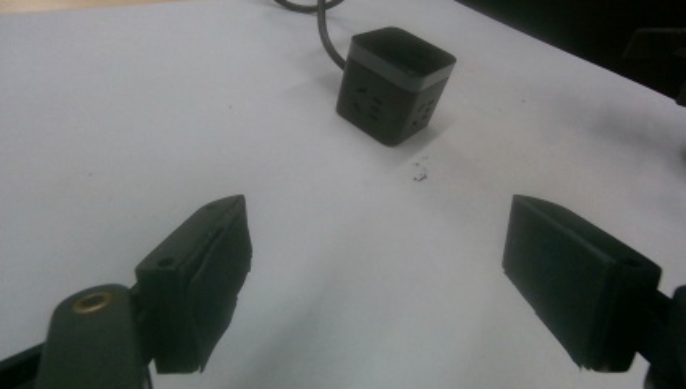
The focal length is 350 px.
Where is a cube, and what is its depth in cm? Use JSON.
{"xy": [392, 85], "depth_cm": 22.4}
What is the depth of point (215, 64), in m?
0.281
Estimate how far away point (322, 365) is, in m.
0.141
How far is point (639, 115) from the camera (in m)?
0.401
